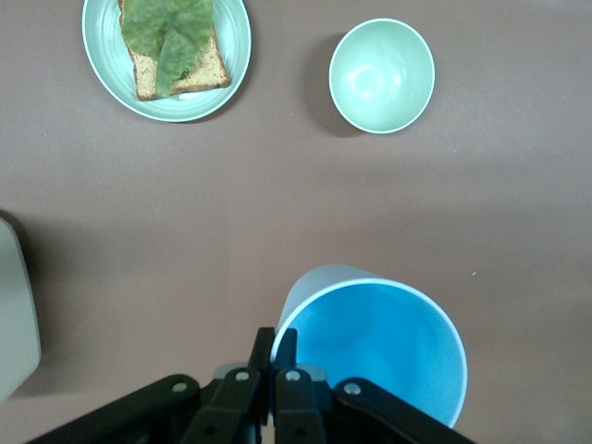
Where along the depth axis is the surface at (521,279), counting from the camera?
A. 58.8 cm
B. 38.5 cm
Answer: A
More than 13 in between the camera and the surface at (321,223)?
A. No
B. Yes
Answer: B
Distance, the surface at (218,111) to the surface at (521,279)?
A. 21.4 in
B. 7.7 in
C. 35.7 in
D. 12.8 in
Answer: A
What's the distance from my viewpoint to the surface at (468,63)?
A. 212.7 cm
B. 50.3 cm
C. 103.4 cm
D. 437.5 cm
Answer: B
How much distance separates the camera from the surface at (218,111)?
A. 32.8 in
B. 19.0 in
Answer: B
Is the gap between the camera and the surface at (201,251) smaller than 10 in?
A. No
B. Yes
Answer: A
